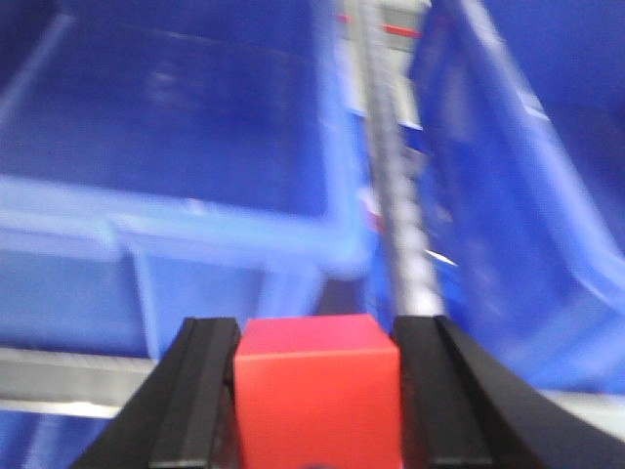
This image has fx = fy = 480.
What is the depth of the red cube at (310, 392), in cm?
9.4
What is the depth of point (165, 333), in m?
0.313
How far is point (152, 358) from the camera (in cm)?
34.2
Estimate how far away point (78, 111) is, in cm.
51.4
